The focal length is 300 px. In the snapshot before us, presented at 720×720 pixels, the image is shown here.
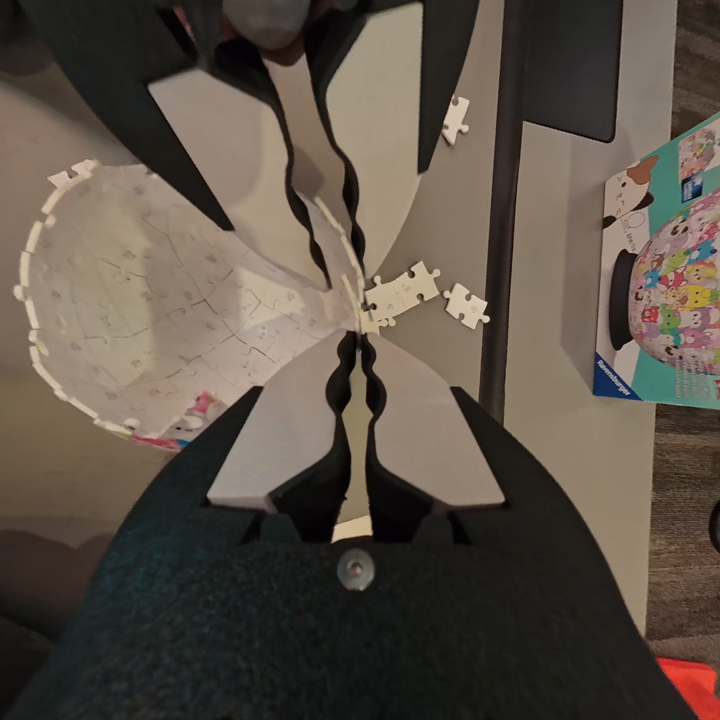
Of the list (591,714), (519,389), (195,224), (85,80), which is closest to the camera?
(591,714)

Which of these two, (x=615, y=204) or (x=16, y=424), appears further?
(x=615, y=204)

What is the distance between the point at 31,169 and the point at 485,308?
31.6 centimetres

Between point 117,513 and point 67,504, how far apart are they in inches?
1.10

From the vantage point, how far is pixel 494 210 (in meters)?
0.25

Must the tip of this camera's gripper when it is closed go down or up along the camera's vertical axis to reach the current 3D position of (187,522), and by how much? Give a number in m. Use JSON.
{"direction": "down", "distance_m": 0.042}

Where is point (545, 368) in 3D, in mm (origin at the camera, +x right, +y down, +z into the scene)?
(157, 7, 255)

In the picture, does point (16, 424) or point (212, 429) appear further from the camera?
point (16, 424)

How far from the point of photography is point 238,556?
1.99 inches

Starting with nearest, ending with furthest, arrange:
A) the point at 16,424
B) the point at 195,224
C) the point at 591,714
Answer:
the point at 591,714, the point at 195,224, the point at 16,424

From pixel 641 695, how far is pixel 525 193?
299mm

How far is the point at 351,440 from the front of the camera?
221 millimetres

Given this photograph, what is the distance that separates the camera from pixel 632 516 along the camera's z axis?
0.27 m

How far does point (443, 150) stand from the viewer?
23.9cm

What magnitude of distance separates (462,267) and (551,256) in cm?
8.5

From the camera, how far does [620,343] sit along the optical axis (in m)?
0.24

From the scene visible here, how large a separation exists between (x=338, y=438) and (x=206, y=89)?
90mm

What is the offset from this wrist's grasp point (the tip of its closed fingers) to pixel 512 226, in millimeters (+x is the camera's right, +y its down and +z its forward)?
(127, -101, 108)

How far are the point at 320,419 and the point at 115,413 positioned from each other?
96mm

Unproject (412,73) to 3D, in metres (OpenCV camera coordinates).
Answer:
(0.014, -0.075, 0.079)

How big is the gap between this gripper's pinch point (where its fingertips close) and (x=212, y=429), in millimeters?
80

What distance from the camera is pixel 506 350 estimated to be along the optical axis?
0.25m

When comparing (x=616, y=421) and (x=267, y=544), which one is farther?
(x=616, y=421)

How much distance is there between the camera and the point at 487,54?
247mm

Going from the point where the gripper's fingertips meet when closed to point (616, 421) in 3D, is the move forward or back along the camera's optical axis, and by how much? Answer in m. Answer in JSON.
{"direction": "forward", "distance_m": 0.125}

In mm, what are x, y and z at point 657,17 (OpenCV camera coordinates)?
(279, -321, 283)

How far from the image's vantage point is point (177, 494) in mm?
64
